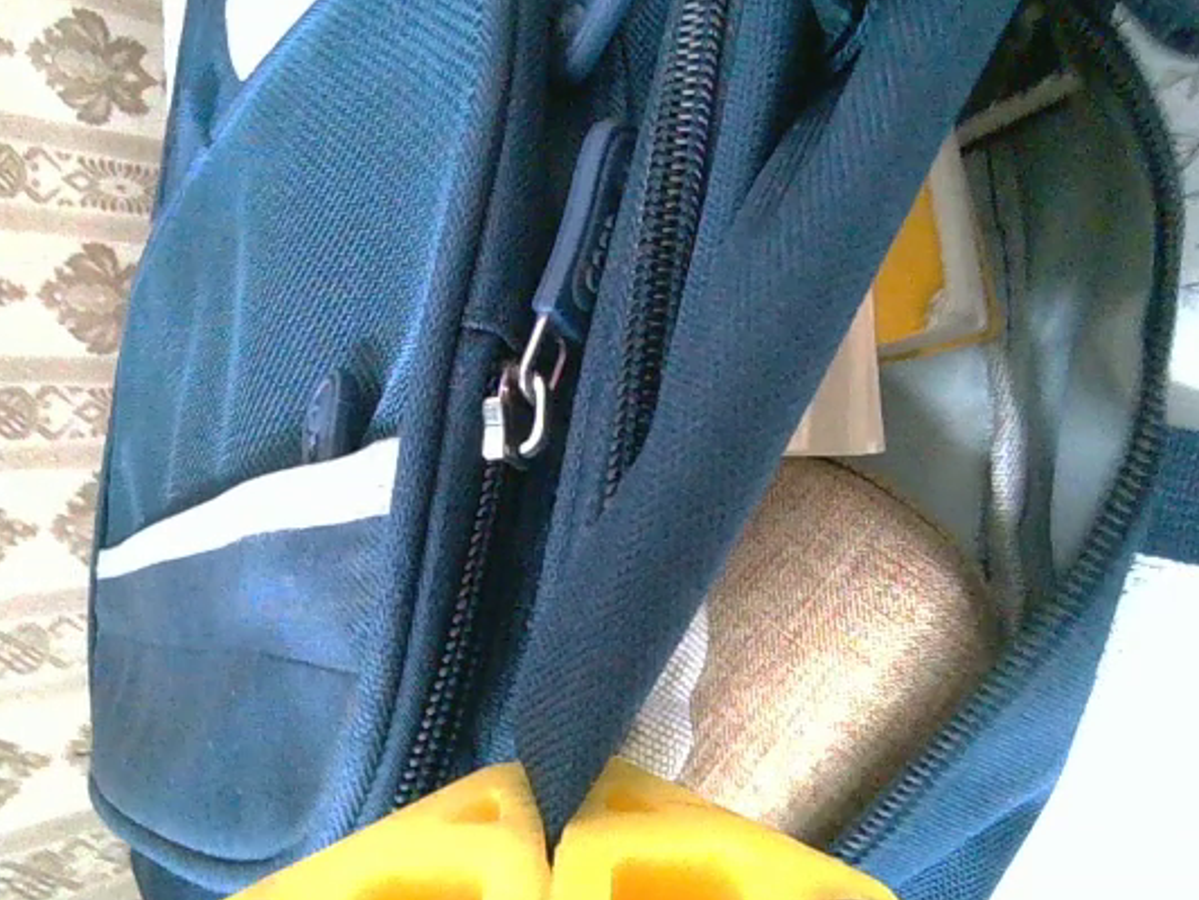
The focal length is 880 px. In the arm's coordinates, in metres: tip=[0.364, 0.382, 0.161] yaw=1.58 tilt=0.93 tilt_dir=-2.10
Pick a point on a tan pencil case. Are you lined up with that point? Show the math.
Tan pencil case: pixel (844, 630)
Spot straight below the gripper: (822, 701)
Error right in the image ≈ 0.002 m
Error up in the image ≈ 0.011 m
Image right, in the arm's axes = (cos(yaw), sin(yaw)) = (cos(1.58), sin(1.58)) = (-0.009, 1.000)
Image up, in the arm's axes = (-sin(yaw), cos(yaw)) = (-1.000, -0.009)
Move = error right × image right + error up × image up = 0.002 × (-0.009, 1.000) + 0.011 × (-1.000, -0.009) = (-0.011, 0.002) m
Target = tip + move = (0.364, 0.382) + (-0.011, 0.002) = (0.353, 0.384) m
Length of the move = √((-0.011)² + 0.002²) = 0.011 m
Lined up (within 0.02 m)? 0.011 < 0.02, so yes
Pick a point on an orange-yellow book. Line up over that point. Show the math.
Orange-yellow book: pixel (922, 267)
Spot straight below the gripper: (822, 701)
Error right in the image ≈ -0.004 m
Error up in the image ≈ 0.071 m
Image right, in the arm's axes = (cos(yaw), sin(yaw)) = (cos(1.58), sin(1.58)) = (-0.009, 1.000)
Image up, in the arm's axes = (-sin(yaw), cos(yaw)) = (-1.000, -0.009)
Move = error right × image right + error up × image up = -0.004 × (-0.009, 1.000) + 0.071 × (-1.000, -0.009) = (-0.071, -0.005) m
Target = tip + move = (0.364, 0.382) + (-0.071, -0.005) = (0.293, 0.377) m
Length of the move = √((-0.071)² + (-0.005)²) = 0.071 m
Lined up already (within 0.02 m)? 0.071 ≥ 0.02, so no
